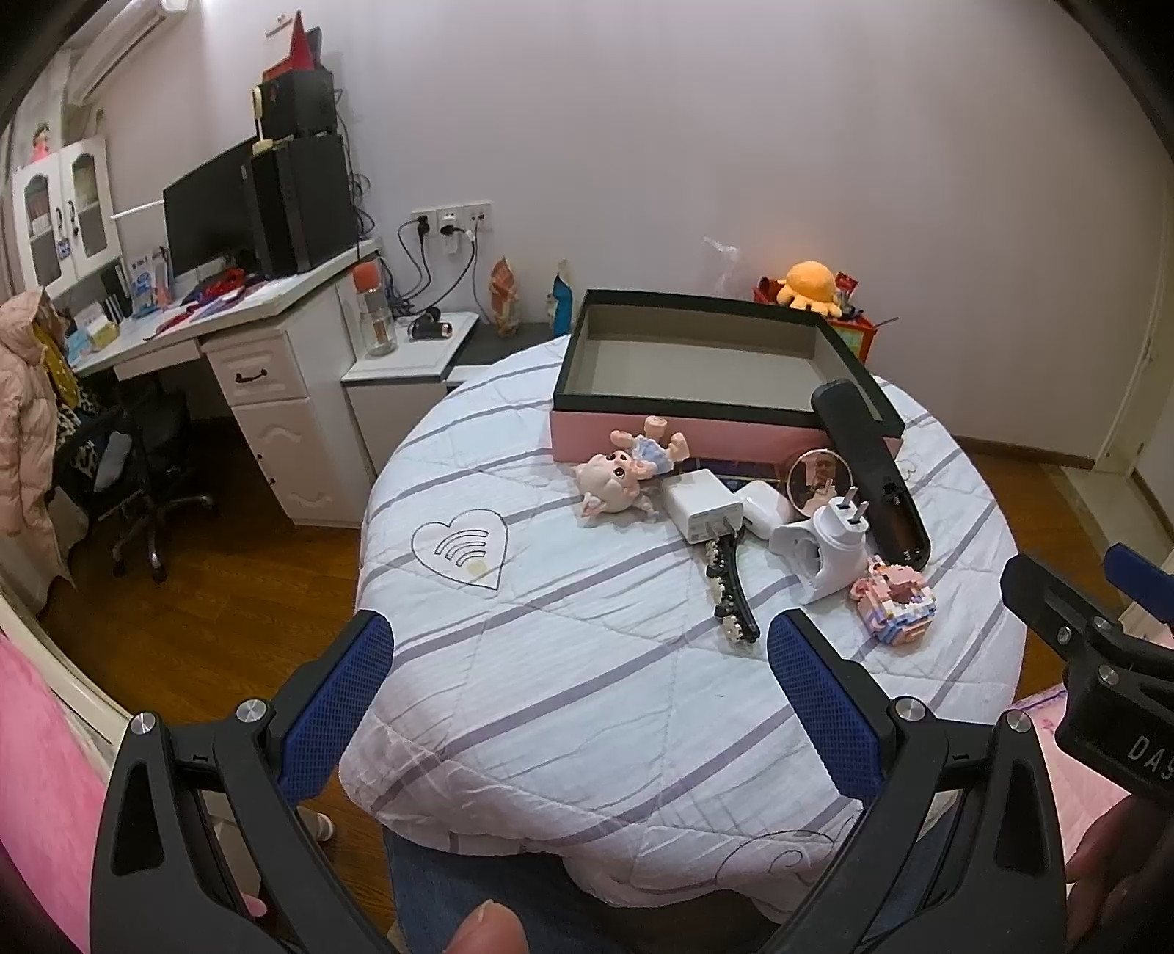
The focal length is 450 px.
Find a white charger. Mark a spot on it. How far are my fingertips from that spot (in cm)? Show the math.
Where the fingertips would meet: pixel (575, 601), depth ≈ 13.1 cm
White charger: pixel (703, 508), depth ≈ 27.5 cm
Ahead = object depth − fingertip depth = 27.5 − 13.1 = 14.4 cm
Right of the fingertips ≈ 8.0 cm
Down from the fingertips ≈ -1.9 cm
Total distance = √(ahead² + right² + down²) = √(14.4² + 8.0² + (-1.9)²) = 16.6 cm
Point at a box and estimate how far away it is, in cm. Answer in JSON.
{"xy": [731, 372], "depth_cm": 45.1}
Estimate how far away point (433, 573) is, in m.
0.270
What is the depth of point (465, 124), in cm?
93.4
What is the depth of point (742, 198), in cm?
102.1
